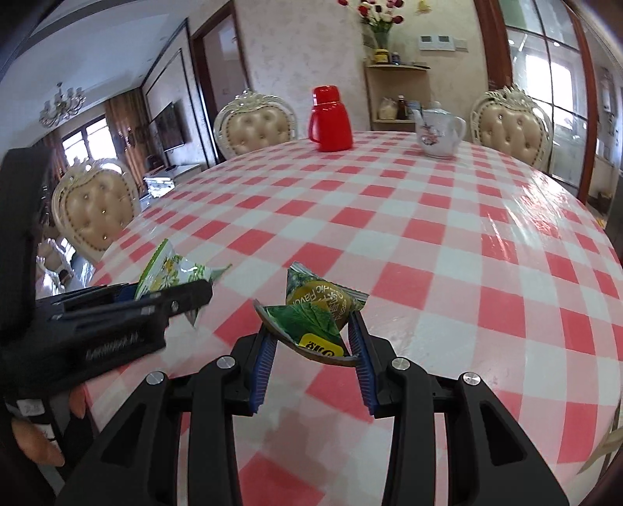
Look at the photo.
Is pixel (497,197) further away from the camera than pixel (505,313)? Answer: Yes
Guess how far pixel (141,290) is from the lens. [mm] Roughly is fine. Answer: 142 millimetres
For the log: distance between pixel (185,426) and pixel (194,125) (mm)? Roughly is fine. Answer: 3307 millimetres
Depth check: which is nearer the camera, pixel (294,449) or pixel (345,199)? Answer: Pixel (294,449)
